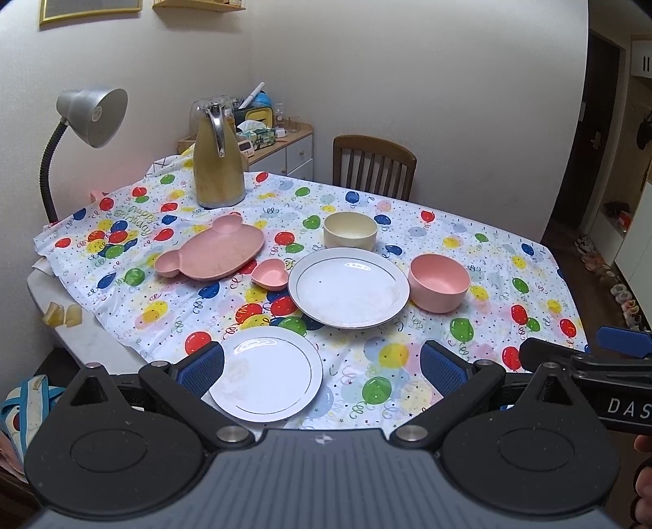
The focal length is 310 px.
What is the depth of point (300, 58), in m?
1.200
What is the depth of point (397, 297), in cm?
48.7
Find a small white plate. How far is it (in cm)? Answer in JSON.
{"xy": [267, 374], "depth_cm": 38.3}
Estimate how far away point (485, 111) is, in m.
1.055
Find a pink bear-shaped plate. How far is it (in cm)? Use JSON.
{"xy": [211, 254], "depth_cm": 58.2}
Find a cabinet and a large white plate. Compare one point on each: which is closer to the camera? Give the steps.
Cabinet: at (285, 148), depth ~ 120.3 cm
Large white plate: at (349, 287), depth ~ 52.5 cm
Comparison: 52.5 < 120.3
Answer: large white plate
